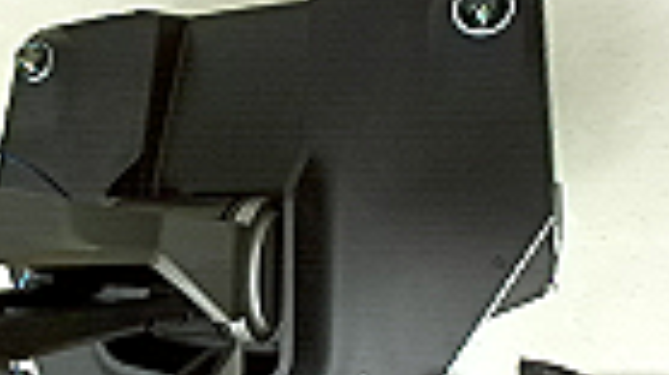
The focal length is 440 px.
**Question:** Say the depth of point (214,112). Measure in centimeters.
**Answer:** 50.2 centimeters

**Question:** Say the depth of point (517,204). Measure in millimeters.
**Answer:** 382 millimeters

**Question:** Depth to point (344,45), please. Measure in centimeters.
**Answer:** 43.2 centimeters

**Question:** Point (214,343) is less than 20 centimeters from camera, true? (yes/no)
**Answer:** no

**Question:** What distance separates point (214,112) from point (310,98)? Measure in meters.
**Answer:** 0.138 meters

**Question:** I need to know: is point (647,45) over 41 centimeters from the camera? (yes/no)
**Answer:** yes

